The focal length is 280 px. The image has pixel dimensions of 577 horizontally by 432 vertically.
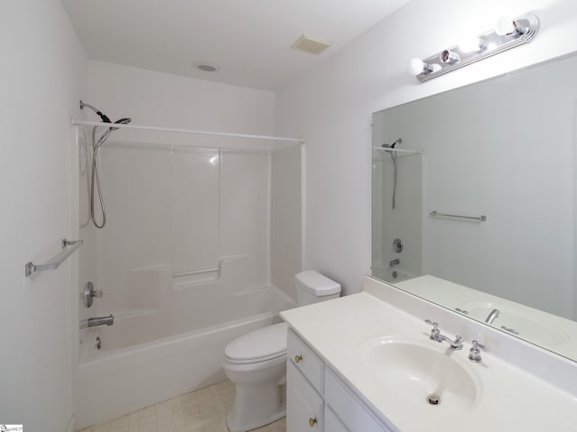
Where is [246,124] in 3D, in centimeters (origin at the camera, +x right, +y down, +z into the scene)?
(-42, -91, 274)

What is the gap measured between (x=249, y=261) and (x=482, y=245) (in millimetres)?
2110

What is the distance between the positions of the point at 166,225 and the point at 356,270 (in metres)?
1.70

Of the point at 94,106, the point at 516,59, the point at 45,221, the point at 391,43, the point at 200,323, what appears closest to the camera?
the point at 516,59

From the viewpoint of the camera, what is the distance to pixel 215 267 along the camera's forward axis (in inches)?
106

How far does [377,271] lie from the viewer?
1599mm

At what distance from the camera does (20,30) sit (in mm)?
995

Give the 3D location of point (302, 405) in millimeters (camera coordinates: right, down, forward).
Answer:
(61, 802, 1165)

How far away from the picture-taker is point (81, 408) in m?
1.67

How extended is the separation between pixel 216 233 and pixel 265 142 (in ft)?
3.49

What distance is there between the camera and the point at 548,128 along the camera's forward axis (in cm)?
94

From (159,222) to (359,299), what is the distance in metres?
1.84

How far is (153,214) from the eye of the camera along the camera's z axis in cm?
242

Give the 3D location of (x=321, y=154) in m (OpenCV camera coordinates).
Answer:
(0.25, -0.46, 2.08)

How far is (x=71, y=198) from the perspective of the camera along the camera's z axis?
5.33ft

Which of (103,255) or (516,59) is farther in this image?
(103,255)

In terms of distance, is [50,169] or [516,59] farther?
[50,169]

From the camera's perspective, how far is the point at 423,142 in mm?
1373

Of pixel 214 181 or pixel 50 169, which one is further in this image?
pixel 214 181

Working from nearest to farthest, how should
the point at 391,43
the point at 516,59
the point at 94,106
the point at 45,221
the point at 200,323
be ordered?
the point at 516,59
the point at 45,221
the point at 391,43
the point at 94,106
the point at 200,323

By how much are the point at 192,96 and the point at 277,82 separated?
778 mm

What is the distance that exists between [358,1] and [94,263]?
8.20 feet

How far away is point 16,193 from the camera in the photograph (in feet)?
3.24
